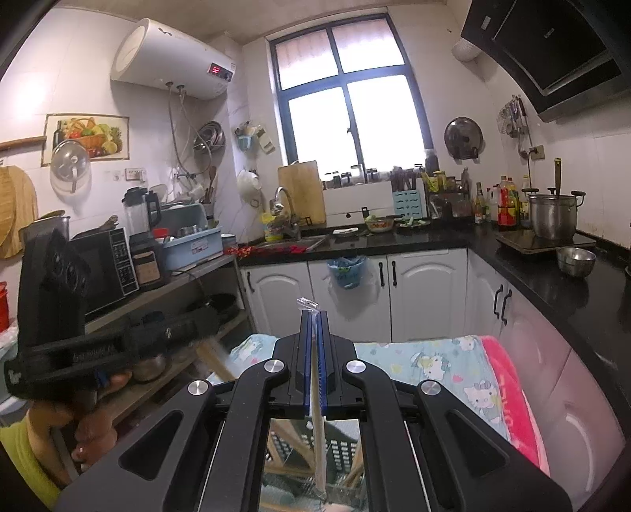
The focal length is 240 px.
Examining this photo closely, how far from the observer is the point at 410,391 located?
69mm

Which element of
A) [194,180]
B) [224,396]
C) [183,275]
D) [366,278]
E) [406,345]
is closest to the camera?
[224,396]

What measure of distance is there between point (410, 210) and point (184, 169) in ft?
5.086

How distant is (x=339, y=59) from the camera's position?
1.485 m

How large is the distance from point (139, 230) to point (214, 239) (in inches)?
18.38

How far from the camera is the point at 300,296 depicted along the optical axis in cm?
132.3

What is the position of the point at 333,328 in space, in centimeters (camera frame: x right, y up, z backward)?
(11.5, -39.3, -131.9)

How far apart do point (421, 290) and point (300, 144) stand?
1411mm

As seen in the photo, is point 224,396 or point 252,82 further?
point 252,82

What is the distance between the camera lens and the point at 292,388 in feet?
0.235

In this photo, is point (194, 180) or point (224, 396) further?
point (194, 180)

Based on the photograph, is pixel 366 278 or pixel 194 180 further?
pixel 194 180

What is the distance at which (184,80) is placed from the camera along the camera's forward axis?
1.038 m

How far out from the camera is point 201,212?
1.330m

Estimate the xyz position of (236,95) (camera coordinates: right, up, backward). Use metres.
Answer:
(-0.598, 1.271, -1.501)

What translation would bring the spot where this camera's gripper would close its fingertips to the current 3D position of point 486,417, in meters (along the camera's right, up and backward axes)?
(0.325, -0.264, -0.163)

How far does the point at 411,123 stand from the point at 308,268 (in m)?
1.291

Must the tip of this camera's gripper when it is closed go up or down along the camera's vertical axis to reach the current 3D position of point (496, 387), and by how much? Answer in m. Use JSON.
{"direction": "down", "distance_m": 0.239}

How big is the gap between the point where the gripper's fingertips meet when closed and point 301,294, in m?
1.199

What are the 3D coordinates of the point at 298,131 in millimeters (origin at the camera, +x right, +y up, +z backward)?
(-121, 1021, -1762)

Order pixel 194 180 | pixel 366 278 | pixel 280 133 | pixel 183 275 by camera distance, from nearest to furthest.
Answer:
pixel 183 275, pixel 366 278, pixel 194 180, pixel 280 133

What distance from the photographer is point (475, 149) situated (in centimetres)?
123.2

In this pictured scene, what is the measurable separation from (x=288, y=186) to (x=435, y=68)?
1.485m

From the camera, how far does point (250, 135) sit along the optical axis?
1573mm

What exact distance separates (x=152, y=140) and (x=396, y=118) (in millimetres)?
1676

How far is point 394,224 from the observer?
1.471 meters

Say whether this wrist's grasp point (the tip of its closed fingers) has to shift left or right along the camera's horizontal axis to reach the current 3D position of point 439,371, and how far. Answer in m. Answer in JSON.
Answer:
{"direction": "right", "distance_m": 0.295}
